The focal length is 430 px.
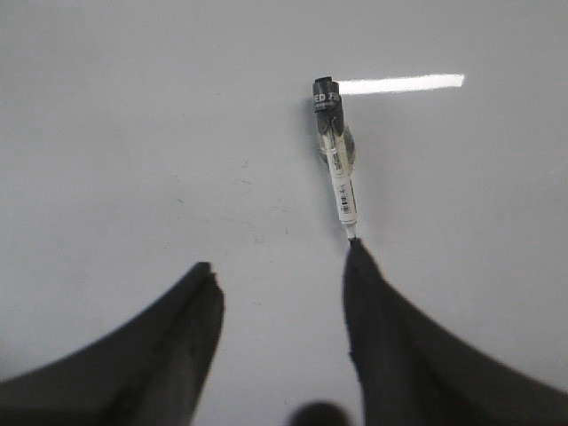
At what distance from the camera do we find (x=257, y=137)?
351mm

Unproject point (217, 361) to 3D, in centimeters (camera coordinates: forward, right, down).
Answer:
(39.2, -6.0, 15.1)

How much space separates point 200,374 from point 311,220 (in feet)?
0.873

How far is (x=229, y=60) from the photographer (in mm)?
339

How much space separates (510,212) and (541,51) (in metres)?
0.129

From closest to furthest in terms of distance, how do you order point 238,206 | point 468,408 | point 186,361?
point 468,408, point 186,361, point 238,206

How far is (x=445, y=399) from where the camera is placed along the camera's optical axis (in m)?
0.068

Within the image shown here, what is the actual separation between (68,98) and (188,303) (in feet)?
1.001

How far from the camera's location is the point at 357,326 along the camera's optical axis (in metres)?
0.113

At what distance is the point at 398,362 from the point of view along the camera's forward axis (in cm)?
8.7

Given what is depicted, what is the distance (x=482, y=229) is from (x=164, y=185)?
268 millimetres

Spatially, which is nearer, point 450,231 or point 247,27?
point 247,27

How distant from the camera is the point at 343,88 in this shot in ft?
1.130

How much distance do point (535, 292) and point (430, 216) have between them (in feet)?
0.380

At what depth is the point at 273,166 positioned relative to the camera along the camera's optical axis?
0.356 metres

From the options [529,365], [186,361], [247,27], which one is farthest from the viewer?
[529,365]

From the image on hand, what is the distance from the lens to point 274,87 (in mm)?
344

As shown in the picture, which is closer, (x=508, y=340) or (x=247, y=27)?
(x=247, y=27)

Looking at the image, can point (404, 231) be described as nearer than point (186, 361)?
No

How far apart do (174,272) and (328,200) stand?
0.478 ft

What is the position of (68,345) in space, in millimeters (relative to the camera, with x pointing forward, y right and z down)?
(387, -191, 134)

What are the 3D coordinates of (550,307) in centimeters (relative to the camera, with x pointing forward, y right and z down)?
(38.2, 23.2, 9.9)

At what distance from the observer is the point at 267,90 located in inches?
13.54
